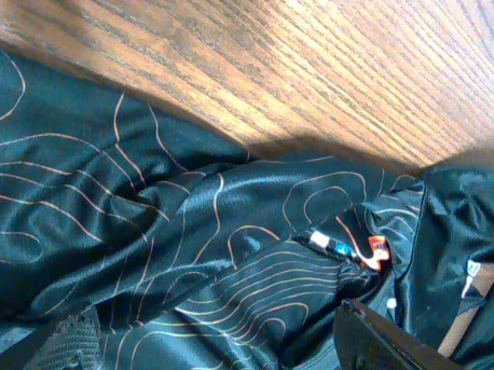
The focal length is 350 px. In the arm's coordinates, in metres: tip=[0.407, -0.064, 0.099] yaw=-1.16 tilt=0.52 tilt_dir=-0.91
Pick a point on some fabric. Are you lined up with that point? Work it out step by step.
Fabric: pixel (59, 200)
Spot straight below the gripper: (121, 206)
Error right in the picture ~ -0.028 m
Error up in the picture ~ 0.007 m
Picture right, in the arm's axes = (cos(yaw), sin(yaw)) = (cos(-1.16), sin(-1.16)) = (0.399, -0.917)
Picture up, in the arm's axes = (-sin(yaw), cos(yaw)) = (0.917, 0.399)
Move = error right * picture right + error up * picture up = -0.028 * (0.399, -0.917) + 0.007 * (0.917, 0.399) = (-0.005, 0.028) m
Target = tip + move = (0.407, -0.064) + (-0.005, 0.028) = (0.402, -0.036) m
Length of the move = sqrt((-0.005)**2 + 0.028**2) = 0.028 m
Lined up (within 0.02 m)? 0.028 >= 0.02, so no
